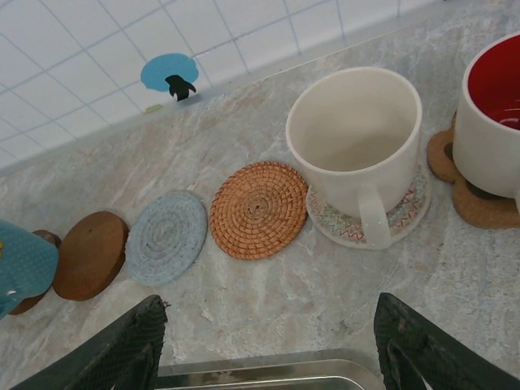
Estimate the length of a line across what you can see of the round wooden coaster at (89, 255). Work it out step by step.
Actual size ≈ 10.9 cm
Opposite edges: (84, 299), (98, 211)
Apparent size = √((98 − 84)² + (299 − 211)²) = 89 px
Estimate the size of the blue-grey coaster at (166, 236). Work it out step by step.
Actual size ≈ 10.9 cm
Opposite edges: (141, 282), (194, 193)
Apparent size = √((194 − 141)² + (282 − 193)²) = 104 px
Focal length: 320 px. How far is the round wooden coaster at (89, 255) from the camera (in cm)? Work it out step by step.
Distance from the camera = focal length × actual size ÷ apparent size = 320 × 10.9 ÷ 89 = 39.2 cm
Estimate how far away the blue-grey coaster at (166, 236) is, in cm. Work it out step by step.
Distance from the camera = focal length × actual size ÷ apparent size = 320 × 10.9 ÷ 104 = 33.5 cm
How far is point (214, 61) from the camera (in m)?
0.449
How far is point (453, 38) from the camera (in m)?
0.327
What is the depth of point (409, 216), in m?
0.253
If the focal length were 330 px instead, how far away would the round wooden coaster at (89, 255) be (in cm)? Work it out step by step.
Distance from the camera = focal length × actual size ÷ apparent size = 330 × 10.9 ÷ 89 = 40.4 cm
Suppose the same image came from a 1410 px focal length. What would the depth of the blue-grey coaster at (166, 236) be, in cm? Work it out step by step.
Distance from the camera = focal length × actual size ÷ apparent size = 1410 × 10.9 ÷ 104 = 147.8 cm
